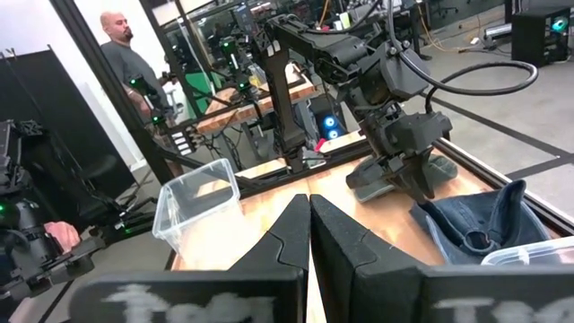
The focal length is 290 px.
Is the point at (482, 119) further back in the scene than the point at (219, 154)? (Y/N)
Y

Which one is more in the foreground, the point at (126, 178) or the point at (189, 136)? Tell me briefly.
The point at (189, 136), it seems.

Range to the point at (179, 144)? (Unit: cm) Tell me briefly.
Maybe 196 centimetres.

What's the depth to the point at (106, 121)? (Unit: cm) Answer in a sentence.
It's about 341 centimetres away.

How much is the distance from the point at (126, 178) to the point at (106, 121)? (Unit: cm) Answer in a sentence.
I'd say 70 centimetres.

